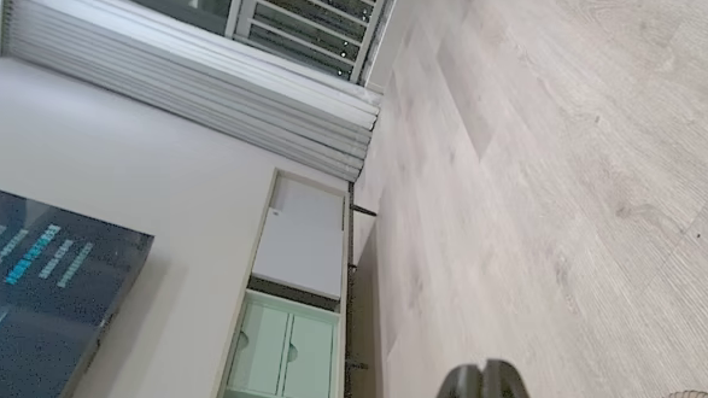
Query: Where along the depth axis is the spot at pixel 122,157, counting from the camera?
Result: 135.6 in.
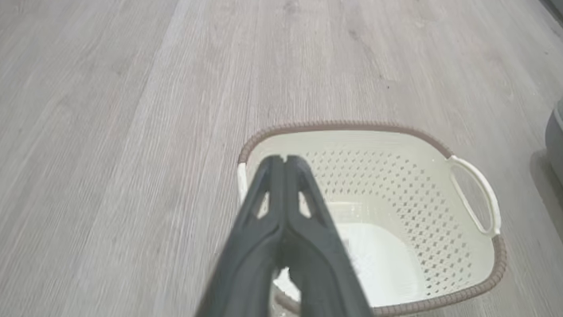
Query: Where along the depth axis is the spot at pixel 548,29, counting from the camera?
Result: 47.9 in.
